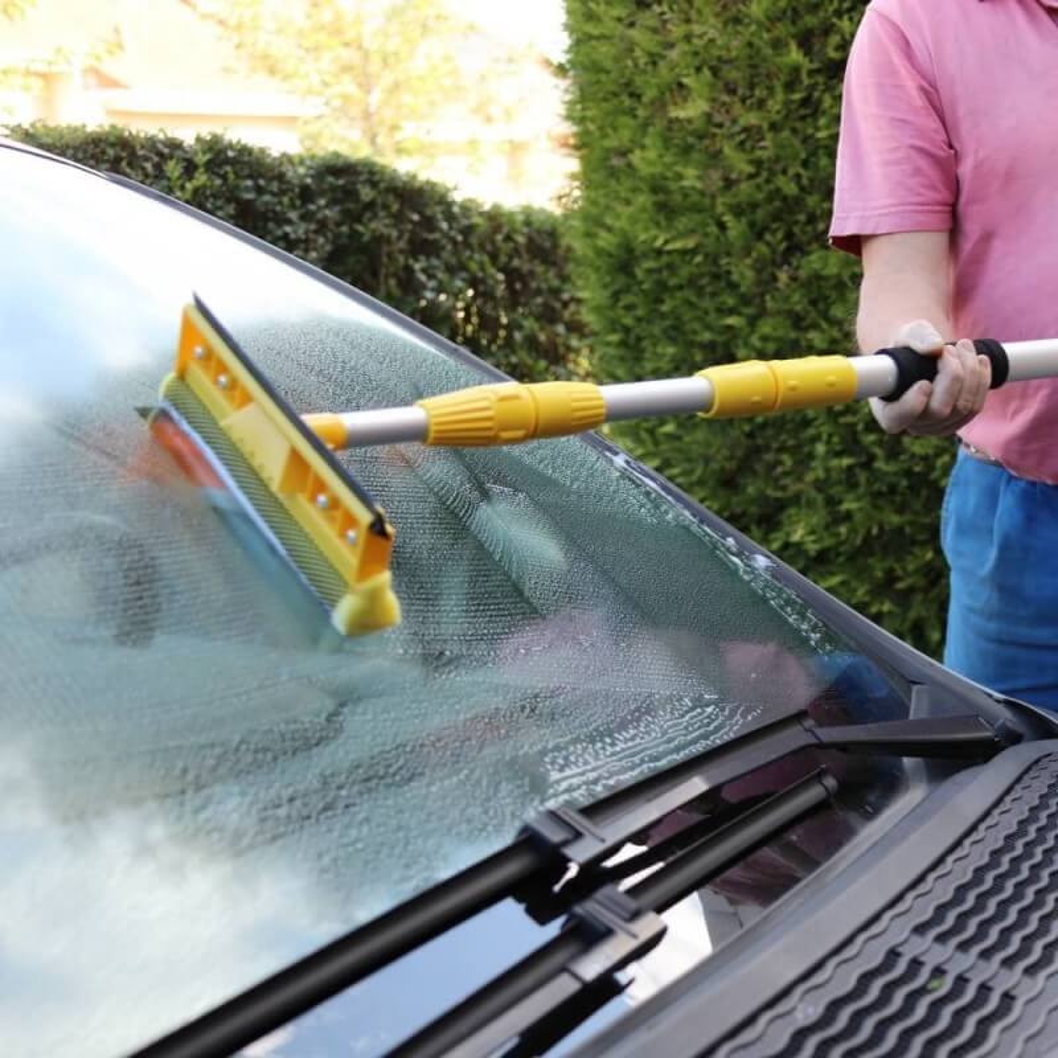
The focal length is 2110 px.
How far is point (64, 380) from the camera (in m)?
1.528
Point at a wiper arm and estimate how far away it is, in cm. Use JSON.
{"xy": [747, 757], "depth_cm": 147.4}
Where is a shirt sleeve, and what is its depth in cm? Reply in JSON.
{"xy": [892, 140], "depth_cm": 187.1}
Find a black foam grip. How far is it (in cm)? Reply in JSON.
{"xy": [927, 365], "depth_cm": 174.4}
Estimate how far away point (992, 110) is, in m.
1.845
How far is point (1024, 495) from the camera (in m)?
1.924
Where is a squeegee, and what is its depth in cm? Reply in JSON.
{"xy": [277, 474], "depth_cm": 135.8}
